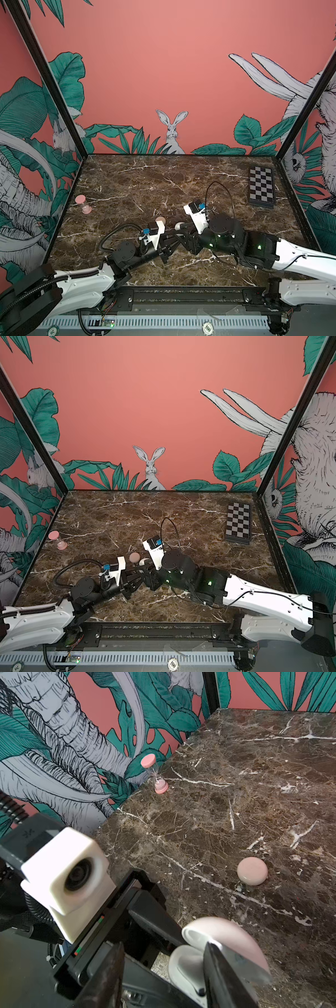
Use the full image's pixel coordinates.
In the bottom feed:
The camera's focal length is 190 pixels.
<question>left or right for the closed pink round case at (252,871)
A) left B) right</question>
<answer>B</answer>
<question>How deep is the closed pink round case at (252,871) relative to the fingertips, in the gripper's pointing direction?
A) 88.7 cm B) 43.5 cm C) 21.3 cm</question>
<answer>C</answer>
